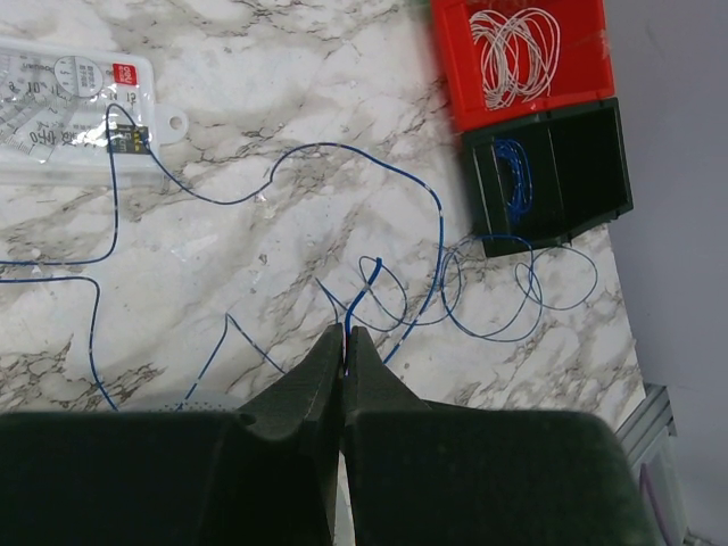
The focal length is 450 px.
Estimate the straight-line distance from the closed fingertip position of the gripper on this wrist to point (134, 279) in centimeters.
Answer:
20.2

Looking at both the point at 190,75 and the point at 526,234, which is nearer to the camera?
the point at 190,75

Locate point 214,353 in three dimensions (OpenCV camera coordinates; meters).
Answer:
(-0.109, 0.053, 0.317)

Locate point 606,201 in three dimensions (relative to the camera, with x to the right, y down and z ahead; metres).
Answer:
(0.263, -0.084, 0.486)

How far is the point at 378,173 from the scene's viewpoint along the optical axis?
392mm

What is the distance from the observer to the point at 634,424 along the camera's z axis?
64.1cm

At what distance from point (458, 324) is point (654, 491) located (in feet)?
1.632

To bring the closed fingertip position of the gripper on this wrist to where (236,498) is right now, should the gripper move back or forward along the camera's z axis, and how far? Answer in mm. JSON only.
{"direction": "back", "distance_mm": 111}

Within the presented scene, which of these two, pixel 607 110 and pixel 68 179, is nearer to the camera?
pixel 68 179

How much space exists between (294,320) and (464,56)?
0.274 m

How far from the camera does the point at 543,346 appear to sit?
0.523 metres

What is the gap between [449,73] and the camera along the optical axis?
0.400 m

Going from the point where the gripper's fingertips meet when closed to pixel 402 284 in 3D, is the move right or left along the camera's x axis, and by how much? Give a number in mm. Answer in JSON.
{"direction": "right", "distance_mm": 38}

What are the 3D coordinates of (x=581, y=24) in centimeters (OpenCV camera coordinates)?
(22.0, -26.1, 45.2)

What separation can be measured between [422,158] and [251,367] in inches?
9.56

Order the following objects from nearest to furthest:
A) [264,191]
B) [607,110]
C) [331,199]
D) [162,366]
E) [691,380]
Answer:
[162,366], [264,191], [331,199], [607,110], [691,380]

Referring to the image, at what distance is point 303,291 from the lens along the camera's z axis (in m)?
0.354

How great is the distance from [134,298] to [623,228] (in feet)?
1.978

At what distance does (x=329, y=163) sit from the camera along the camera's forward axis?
1.201 ft

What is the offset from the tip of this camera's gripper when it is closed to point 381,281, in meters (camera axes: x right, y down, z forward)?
(0.019, -0.016, 0.247)

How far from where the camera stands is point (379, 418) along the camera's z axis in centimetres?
3.3

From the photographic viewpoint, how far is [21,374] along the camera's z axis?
256 mm

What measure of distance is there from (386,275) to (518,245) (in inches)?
5.17

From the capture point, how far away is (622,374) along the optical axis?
624 millimetres

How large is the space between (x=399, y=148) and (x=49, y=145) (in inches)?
10.40

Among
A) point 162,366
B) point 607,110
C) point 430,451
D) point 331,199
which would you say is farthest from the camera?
point 607,110

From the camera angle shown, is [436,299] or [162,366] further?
[436,299]
